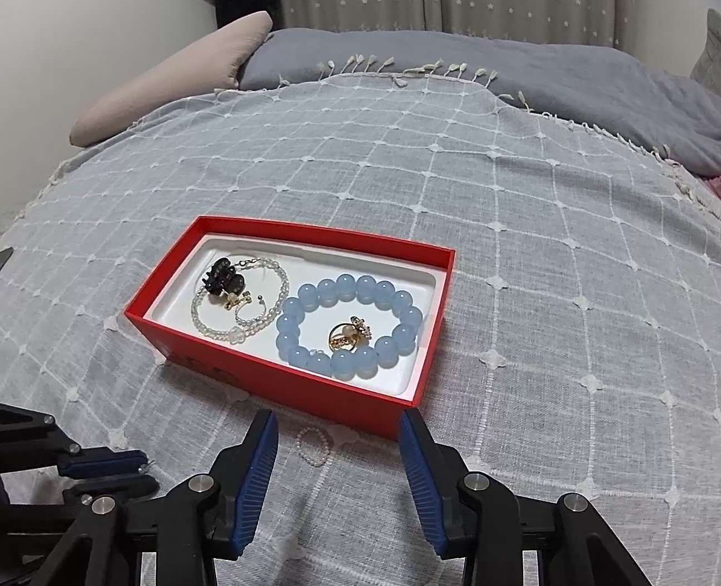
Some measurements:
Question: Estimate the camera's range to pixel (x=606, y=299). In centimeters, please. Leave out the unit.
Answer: 22.3

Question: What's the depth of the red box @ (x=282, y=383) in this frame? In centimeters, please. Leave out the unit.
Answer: 15.7

